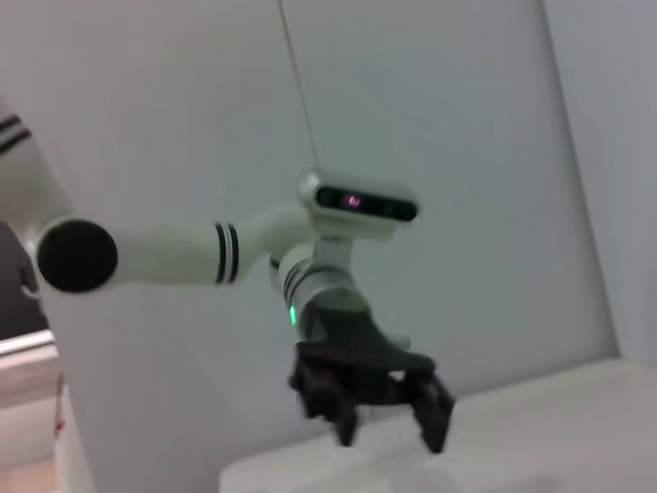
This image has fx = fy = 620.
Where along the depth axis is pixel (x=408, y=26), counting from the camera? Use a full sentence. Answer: Pixel (x=408, y=26) lies at roughly 89.8 cm from the camera.
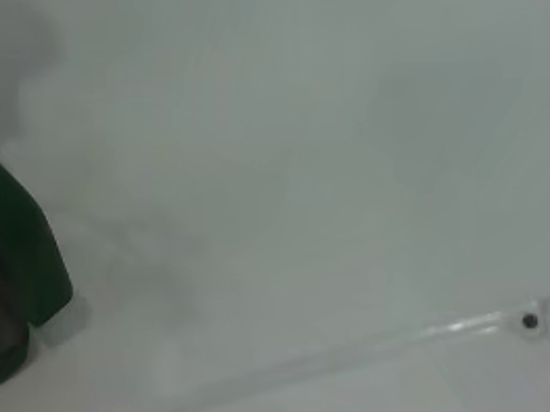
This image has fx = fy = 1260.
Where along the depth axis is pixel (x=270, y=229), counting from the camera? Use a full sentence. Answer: Pixel (x=270, y=229) lies at roughly 50.6 cm from the camera.
